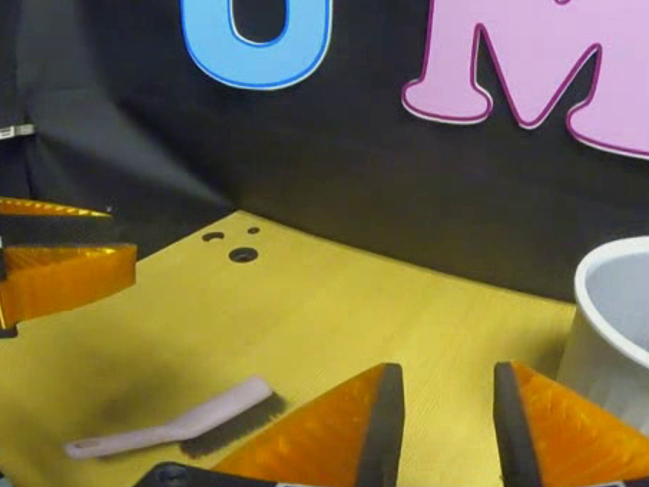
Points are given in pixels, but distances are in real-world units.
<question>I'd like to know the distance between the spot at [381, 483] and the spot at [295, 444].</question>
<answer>2.6cm</answer>
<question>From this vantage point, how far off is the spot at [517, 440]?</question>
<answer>9.8cm</answer>
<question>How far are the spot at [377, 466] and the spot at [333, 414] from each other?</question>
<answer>2.7cm</answer>
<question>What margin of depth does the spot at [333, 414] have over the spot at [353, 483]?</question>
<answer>3.1cm</answer>
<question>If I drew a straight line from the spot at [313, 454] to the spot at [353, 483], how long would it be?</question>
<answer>1.5cm</answer>
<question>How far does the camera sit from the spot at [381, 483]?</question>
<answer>9.0cm</answer>
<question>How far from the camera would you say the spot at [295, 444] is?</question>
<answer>10.8cm</answer>
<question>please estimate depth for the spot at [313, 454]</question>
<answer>10.4cm</answer>
